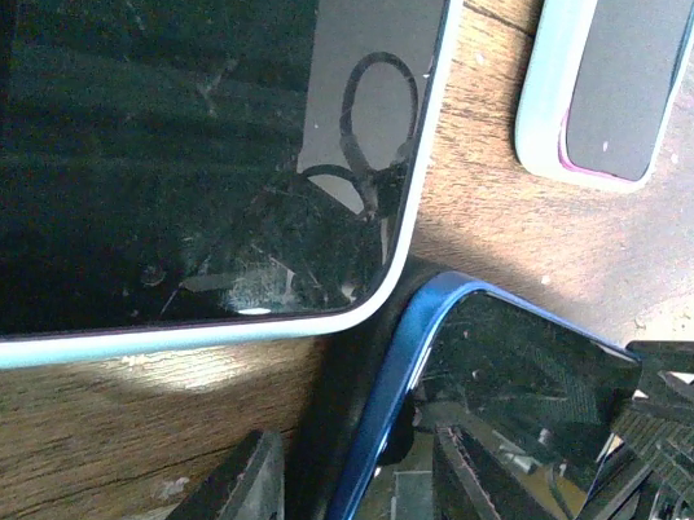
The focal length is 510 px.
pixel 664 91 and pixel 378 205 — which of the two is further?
pixel 664 91

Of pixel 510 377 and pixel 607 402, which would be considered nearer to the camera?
pixel 510 377

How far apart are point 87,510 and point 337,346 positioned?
0.049 m

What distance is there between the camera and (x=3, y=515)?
67 mm

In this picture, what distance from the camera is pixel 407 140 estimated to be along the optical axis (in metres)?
0.084

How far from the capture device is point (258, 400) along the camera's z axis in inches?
3.61

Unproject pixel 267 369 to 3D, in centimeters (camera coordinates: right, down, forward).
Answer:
(-1.4, 2.0, 9.1)

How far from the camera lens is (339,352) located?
9.9 centimetres

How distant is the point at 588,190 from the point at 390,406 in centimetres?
11.3

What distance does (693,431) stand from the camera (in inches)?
6.12

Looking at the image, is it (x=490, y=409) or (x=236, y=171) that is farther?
(x=490, y=409)

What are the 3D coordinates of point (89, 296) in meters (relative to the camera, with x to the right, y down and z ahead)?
(-0.028, 0.004, 0.056)

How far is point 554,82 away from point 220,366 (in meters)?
0.092

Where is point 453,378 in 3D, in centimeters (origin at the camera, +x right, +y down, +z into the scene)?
(2.2, 2.4, 10.3)

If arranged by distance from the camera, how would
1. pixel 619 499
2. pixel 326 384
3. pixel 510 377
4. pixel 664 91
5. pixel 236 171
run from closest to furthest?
pixel 236 171 < pixel 326 384 < pixel 510 377 < pixel 664 91 < pixel 619 499

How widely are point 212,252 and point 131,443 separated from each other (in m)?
0.035

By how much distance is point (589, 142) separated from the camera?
127 mm

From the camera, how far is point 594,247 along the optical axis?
180mm

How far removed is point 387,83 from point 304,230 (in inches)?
1.02

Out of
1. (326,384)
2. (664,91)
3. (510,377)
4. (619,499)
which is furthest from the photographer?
(619,499)

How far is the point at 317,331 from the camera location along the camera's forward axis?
8.1 cm

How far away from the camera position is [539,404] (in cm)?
13.5

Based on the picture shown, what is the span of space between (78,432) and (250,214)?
40 millimetres
